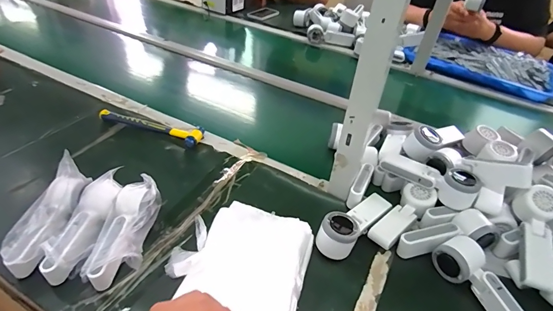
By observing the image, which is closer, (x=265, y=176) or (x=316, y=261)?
(x=316, y=261)

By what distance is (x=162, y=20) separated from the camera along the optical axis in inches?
62.85

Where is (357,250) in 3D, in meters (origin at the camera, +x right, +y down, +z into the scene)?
(0.133, 0.156, 0.565)

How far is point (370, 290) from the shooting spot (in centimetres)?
51.5

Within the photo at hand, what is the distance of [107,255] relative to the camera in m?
0.47

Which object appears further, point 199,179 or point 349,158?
point 199,179

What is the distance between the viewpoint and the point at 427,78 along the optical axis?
112.5 cm

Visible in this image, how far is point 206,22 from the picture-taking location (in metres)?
1.45

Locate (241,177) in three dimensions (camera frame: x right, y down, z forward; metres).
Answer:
(-0.068, 0.043, 0.663)

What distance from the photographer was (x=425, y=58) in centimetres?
110.3

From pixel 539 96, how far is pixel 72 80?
1326 mm

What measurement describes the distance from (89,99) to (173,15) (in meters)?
0.84

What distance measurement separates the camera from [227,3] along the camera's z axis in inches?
53.18

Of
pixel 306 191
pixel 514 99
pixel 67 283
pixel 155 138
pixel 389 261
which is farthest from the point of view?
pixel 514 99

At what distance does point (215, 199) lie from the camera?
0.62 metres

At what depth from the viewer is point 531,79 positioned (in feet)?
3.50

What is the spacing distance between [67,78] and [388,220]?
88.9 cm

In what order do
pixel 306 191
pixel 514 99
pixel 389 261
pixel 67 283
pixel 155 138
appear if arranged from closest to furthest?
pixel 67 283, pixel 389 261, pixel 306 191, pixel 155 138, pixel 514 99

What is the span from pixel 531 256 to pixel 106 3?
1.95m

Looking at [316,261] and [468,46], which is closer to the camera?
[316,261]

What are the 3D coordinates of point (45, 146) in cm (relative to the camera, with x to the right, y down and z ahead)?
(-48.3, -1.8, 71.9)

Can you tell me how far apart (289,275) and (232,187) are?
0.22 metres

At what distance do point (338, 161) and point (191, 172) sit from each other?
0.29 m
